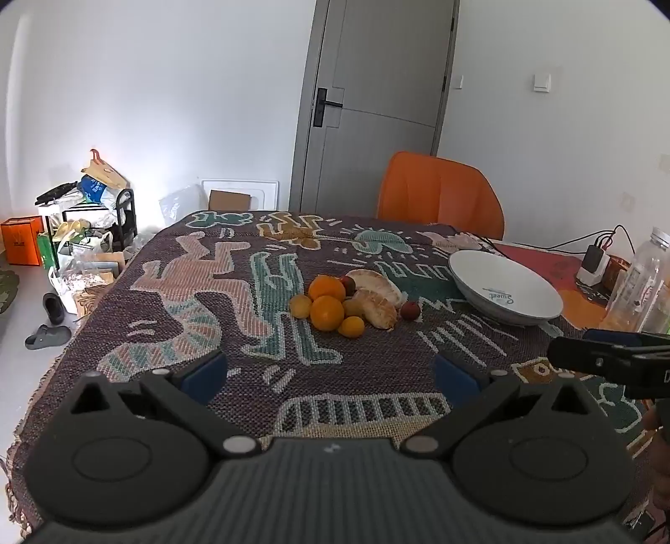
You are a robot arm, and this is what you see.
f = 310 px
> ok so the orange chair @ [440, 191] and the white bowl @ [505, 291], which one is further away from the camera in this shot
orange chair
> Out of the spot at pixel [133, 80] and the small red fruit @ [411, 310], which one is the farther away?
spot at pixel [133, 80]
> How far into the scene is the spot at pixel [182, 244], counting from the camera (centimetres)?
47
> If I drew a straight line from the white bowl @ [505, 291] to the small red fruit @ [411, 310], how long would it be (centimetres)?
22
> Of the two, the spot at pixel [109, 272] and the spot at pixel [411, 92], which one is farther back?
spot at pixel [411, 92]
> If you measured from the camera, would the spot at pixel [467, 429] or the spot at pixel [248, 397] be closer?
spot at pixel [467, 429]
